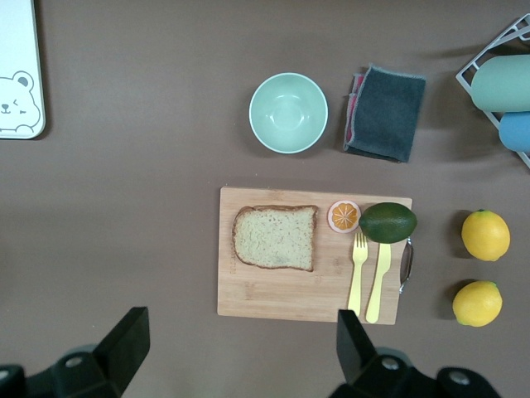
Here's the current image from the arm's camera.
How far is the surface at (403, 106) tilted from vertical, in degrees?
approx. 85 deg
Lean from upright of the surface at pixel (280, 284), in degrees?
approx. 89 deg
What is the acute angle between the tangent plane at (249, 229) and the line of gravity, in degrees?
approx. 89 deg
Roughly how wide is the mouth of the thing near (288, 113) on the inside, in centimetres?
approx. 11.0 cm
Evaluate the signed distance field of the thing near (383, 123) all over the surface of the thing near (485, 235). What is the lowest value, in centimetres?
approx. 14.2 cm
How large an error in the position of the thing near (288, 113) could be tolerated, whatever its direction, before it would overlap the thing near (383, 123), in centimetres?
approx. 3.5 cm
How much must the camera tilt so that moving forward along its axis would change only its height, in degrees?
approx. 9 deg
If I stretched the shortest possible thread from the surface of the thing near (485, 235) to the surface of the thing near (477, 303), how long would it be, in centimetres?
approx. 4.2 cm
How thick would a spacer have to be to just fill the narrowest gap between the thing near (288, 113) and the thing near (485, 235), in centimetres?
approx. 28.9 cm
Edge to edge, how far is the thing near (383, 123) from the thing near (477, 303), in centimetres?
approx. 24.6 cm
